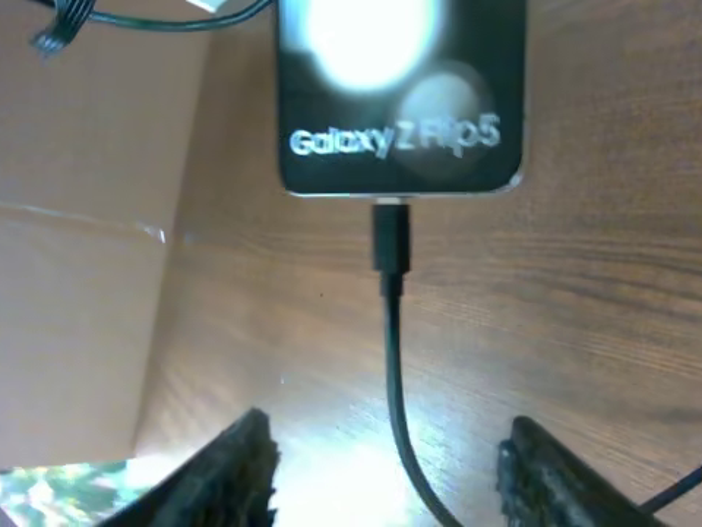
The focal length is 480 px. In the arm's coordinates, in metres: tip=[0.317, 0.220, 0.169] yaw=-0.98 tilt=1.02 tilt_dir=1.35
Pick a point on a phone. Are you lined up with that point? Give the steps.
Phone: at (401, 70)
Going straight down, the gripper lands at: (691, 406)
Gap right in the image ≈ 0.000 m
Gap up in the image ≈ 0.086 m
Image right, in the arm's axes = (cos(yaw), sin(yaw)) = (cos(-0.98), sin(-0.98)) = (0.557, -0.830)
Image up, in the arm's axes = (-sin(yaw), cos(yaw)) = (0.830, 0.557)
Move = gap right * image right + gap up * image up = 0.000 * (0.557, -0.830) + 0.086 * (0.830, 0.557) = (0.071, 0.048) m
Target = tip + move = (0.317, 0.220) + (0.071, 0.048) = (0.388, 0.268) m
Distance to move = sqrt(0.071^2 + 0.048^2) = 0.086 m
Lined up (within 0.02 m)? 0.086 >= 0.02, so no
